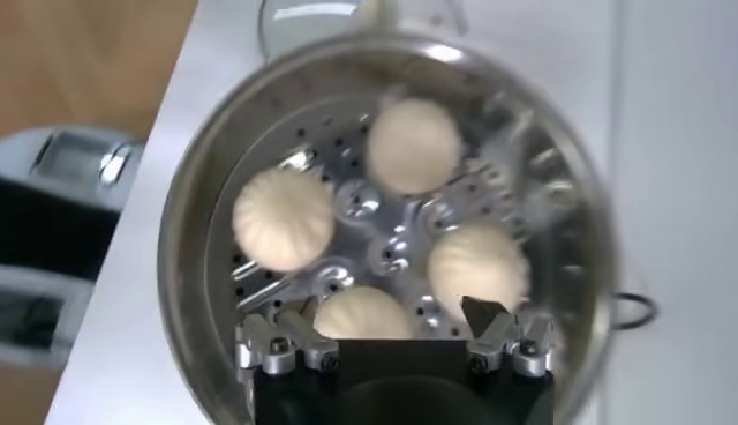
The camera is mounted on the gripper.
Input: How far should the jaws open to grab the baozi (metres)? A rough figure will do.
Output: 0.07 m
